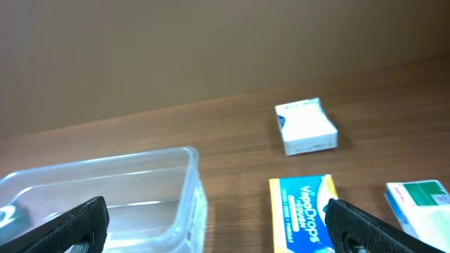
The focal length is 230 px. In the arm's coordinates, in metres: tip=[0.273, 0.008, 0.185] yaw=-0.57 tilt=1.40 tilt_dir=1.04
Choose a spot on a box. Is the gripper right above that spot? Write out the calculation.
Box: pixel (308, 131)
Going straight down, the gripper lands: below the image
Gap right in the image ≈ 0.104 m
Gap up in the image ≈ 0.241 m
Image right, in the arm's axes = (cos(yaw), sin(yaw)) = (cos(-0.57), sin(-0.57)) = (0.842, -0.540)
Image up, in the arm's axes = (-sin(yaw), cos(yaw)) = (0.540, 0.842)
Move = gap right × image right + gap up × image up = 0.104 × (0.842, -0.540) + 0.241 × (0.540, 0.842) = (0.218, 0.147) m
Target = tip + move = (0.273, 0.008) + (0.218, 0.147) = (0.491, 0.155) m
Distance to move = √(0.218² + 0.147²) = 0.263 m
Lined up (within 0.02 m)? 0.263 ≥ 0.02, so no
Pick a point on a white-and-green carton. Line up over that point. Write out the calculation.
White-and-green carton: pixel (418, 199)
Going straight down, the gripper lands: below the image
Gap right in the image ≈ 0.183 m
Gap up in the image ≈ 0.103 m
Image right, in the arm's axes = (cos(yaw), sin(yaw)) = (cos(-0.57), sin(-0.57)) = (0.842, -0.540)
Image up, in the arm's axes = (-sin(yaw), cos(yaw)) = (0.540, 0.842)
Move = gap right × image right + gap up × image up = 0.183 × (0.842, -0.540) + 0.103 × (0.540, 0.842) = (0.210, -0.012) m
Target = tip + move = (0.273, 0.008) + (0.210, -0.012) = (0.483, -0.004) m
Distance to move = √(0.210² + (-0.012)²) = 0.210 m
Lined up already (within 0.02 m)? 0.210 ≥ 0.02, so no
